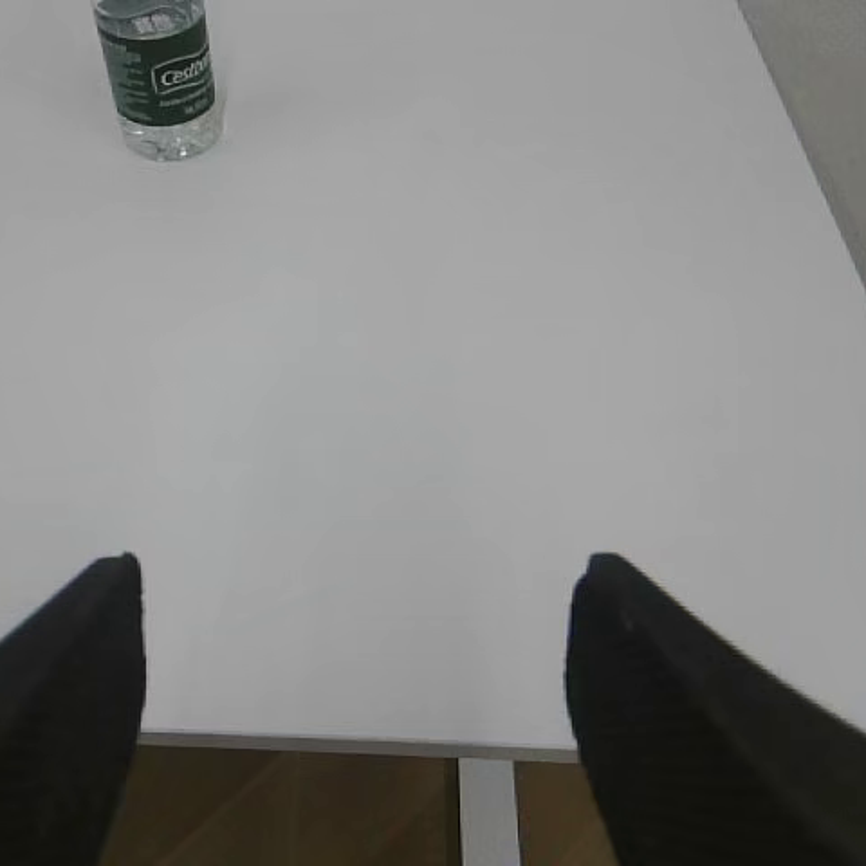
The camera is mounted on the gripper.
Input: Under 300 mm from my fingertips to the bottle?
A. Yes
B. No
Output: B.
